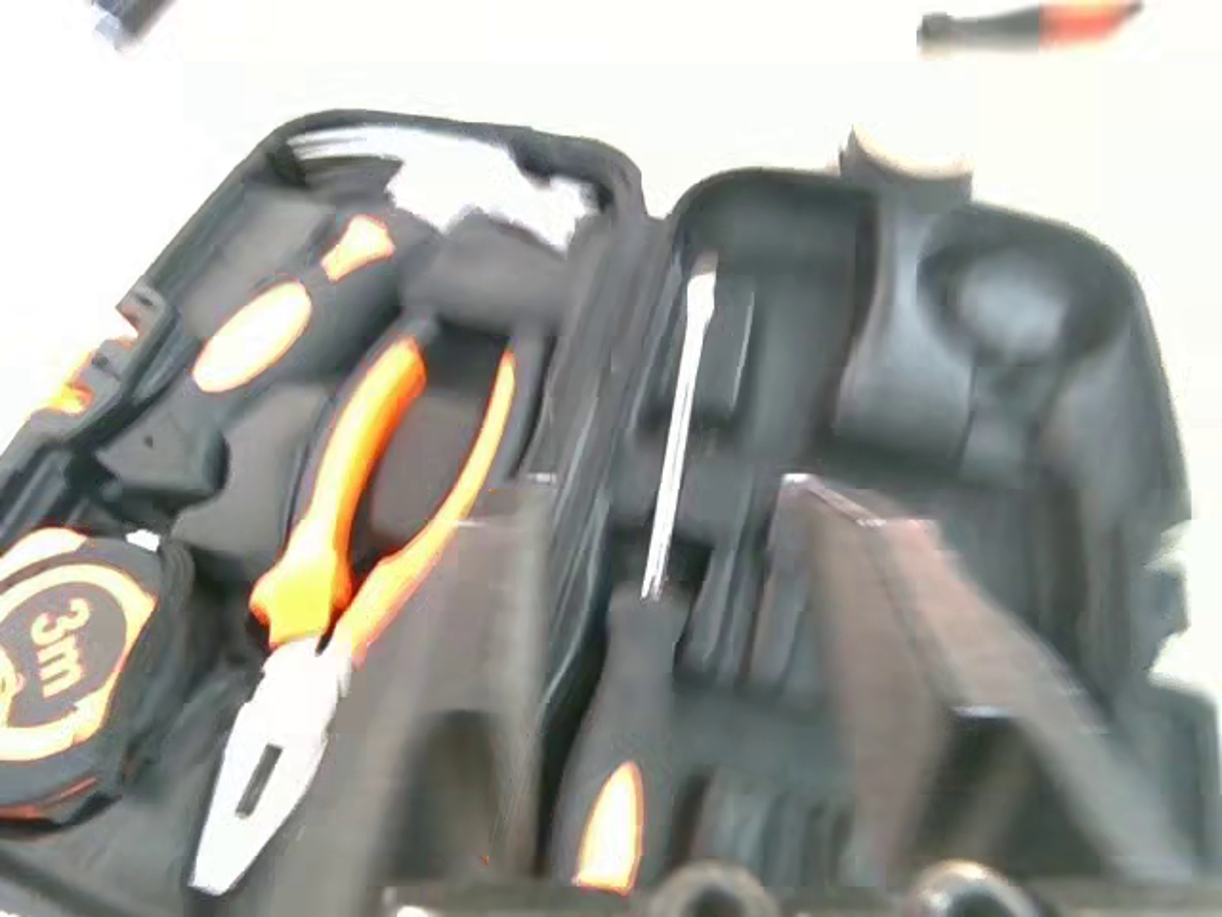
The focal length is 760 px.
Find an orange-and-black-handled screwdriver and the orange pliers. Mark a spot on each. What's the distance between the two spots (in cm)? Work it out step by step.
Orange-and-black-handled screwdriver: at (308, 325), depth ≈ 21.2 cm
Orange pliers: at (277, 740), depth ≈ 15.2 cm
Gap across the image ≈ 9.6 cm
Depth gap = 21.2 − 15.2 = 6.0 cm
Distance = √(gap across the image² + depth gap²) = √(9.6² + 6.0²) = 11.3 cm
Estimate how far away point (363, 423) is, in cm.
19.8
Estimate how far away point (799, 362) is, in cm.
21.4
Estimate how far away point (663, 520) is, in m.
0.19
